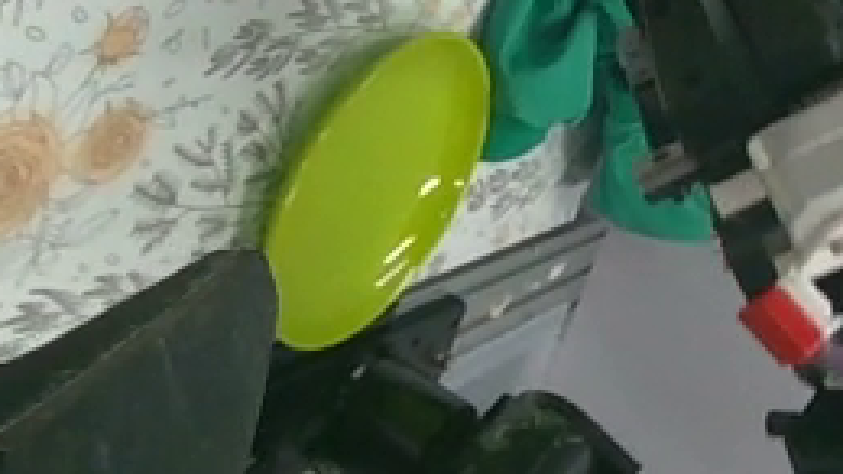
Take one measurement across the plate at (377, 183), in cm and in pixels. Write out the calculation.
True span: about 14.7 cm
Opposite edges: (296, 345), (449, 37)
Span in pixels = sqrt((449 - 296)^2 + (345 - 37)^2) = 344 px
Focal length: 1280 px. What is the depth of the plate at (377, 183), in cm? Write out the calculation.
Distance = focal length * true span / span in pixels = 1280 * 14.7 / 344 = 54.7 cm
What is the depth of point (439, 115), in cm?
57.7
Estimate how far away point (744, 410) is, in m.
0.87
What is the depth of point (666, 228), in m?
0.78
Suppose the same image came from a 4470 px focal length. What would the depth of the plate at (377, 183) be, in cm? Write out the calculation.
Distance = focal length * true span / span in pixels = 4470 * 14.7 / 344 = 191.0 cm
